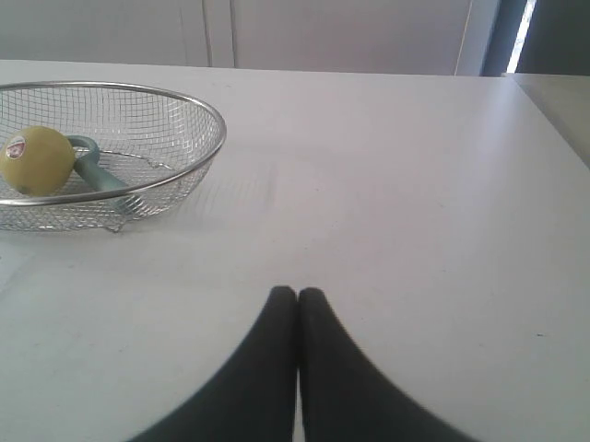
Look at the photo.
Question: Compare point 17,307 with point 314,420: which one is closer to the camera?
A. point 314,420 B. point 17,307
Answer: A.

